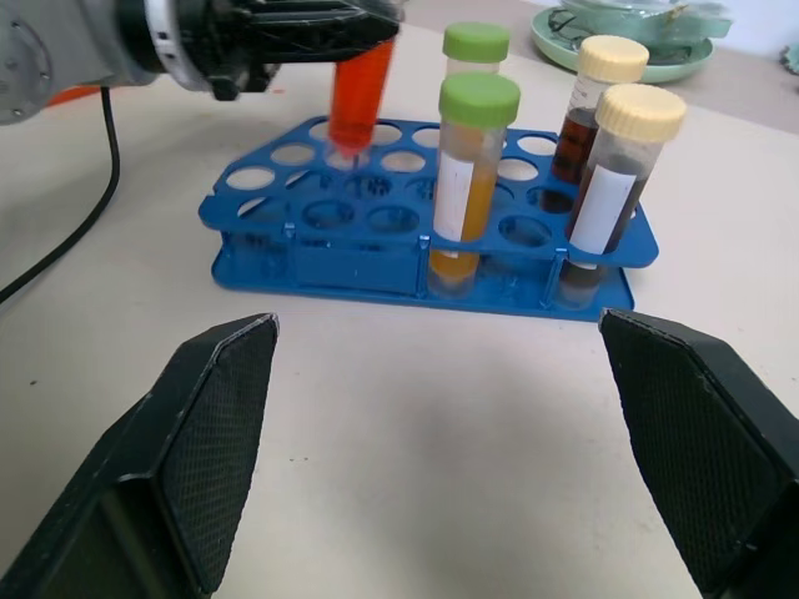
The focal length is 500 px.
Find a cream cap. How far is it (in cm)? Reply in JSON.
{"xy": [612, 59], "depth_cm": 24.1}
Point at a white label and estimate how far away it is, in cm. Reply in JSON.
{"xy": [608, 187], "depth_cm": 21.8}
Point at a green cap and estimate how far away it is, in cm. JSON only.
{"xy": [472, 43], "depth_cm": 24.3}
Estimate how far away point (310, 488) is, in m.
0.20
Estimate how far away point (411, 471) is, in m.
0.21
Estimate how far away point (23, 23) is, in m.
0.21
